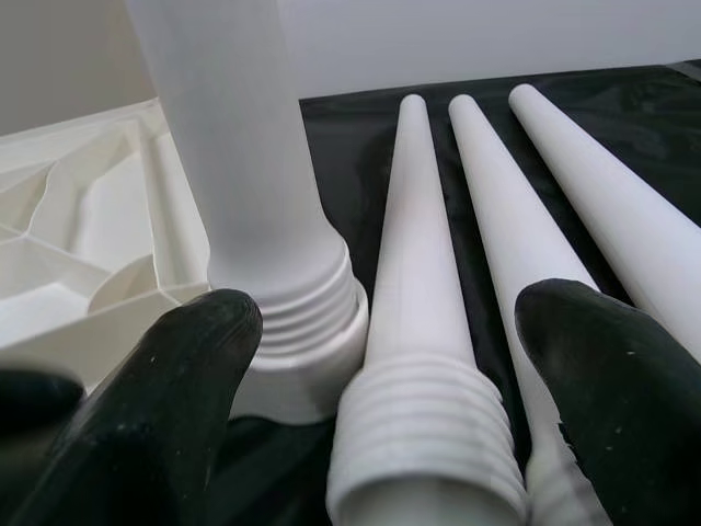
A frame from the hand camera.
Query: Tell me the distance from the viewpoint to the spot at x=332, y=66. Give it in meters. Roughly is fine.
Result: 0.54 m
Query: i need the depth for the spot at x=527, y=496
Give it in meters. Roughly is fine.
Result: 0.10 m
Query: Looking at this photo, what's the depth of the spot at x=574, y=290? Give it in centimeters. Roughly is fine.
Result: 9 cm
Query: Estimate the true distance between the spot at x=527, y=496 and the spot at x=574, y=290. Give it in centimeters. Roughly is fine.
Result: 5 cm
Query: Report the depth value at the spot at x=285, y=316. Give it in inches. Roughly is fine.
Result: 5 in
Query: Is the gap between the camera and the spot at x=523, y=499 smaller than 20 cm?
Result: yes
